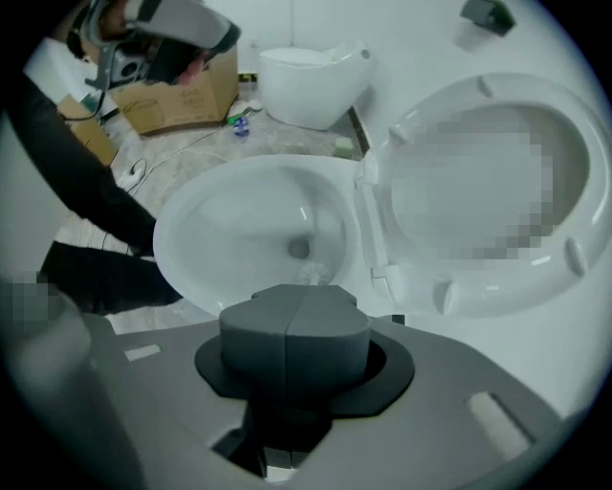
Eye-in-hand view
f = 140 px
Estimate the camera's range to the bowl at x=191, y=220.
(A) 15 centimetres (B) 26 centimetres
(B)

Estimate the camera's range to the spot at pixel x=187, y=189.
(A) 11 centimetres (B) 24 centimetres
(B)

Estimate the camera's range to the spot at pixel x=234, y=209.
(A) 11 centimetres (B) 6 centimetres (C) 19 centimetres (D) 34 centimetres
(D)

